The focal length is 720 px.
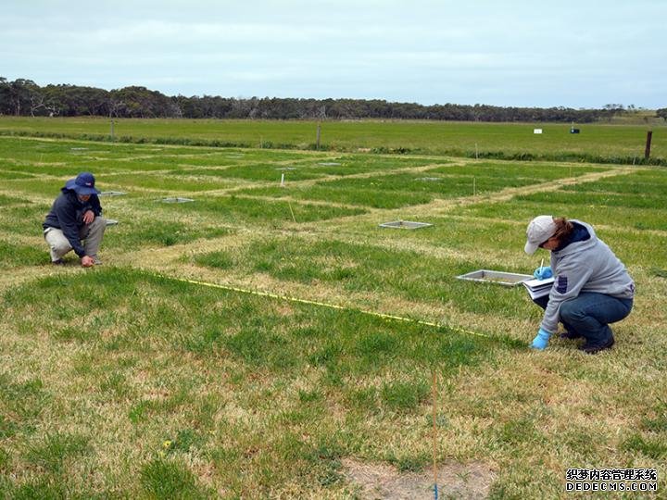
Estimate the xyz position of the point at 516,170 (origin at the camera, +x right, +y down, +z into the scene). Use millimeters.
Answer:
(6484, -2807, 25578)

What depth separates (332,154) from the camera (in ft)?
111

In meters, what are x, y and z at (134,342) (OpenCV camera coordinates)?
(-1.79, 0.83, 6.50)

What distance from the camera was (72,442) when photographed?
4.55 m

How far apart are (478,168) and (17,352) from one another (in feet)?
73.2

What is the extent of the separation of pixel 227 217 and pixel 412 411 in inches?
377

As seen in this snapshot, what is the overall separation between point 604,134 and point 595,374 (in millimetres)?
70537

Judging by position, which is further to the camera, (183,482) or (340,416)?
(340,416)

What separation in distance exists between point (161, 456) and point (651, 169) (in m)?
26.2

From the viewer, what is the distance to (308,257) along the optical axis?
10273 mm

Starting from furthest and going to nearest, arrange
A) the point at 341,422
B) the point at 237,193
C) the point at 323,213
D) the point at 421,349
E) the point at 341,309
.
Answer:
the point at 237,193 > the point at 323,213 > the point at 341,309 > the point at 421,349 > the point at 341,422

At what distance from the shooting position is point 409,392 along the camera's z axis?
530cm

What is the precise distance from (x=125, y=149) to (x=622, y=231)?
90.8ft

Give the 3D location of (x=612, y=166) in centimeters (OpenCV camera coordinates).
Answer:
(1108, -333, 2864)

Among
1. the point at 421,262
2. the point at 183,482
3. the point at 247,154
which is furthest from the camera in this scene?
the point at 247,154

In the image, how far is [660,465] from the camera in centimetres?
434

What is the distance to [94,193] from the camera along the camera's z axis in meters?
9.56

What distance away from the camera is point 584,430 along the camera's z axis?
4.80 metres

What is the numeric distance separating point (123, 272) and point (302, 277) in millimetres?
2273

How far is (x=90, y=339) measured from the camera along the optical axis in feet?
21.7

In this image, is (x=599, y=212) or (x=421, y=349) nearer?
(x=421, y=349)

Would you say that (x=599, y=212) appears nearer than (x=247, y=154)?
Yes

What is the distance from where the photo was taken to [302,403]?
17.0 feet
